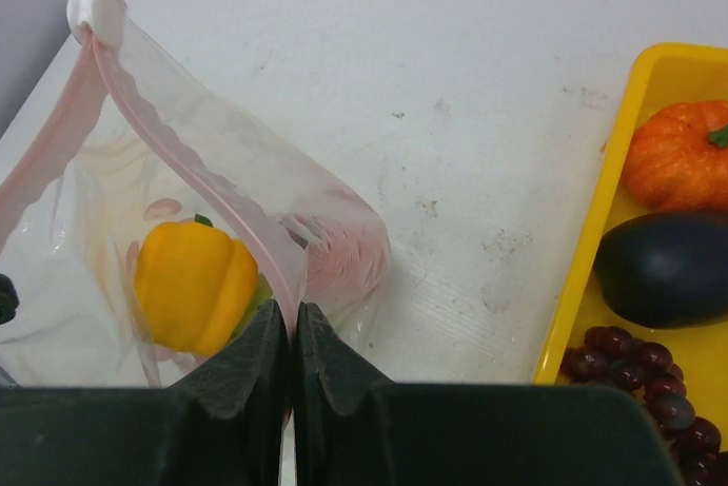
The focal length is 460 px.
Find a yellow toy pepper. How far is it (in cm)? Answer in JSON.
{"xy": [197, 266], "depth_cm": 29.2}
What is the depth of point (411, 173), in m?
0.407
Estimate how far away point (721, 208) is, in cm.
29.4
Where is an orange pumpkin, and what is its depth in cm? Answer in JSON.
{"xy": [684, 174], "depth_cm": 29.5}
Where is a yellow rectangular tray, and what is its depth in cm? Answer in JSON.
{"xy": [681, 73], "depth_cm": 31.7}
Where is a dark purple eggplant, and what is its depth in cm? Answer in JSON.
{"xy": [671, 255], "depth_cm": 27.1}
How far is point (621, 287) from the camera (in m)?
0.290
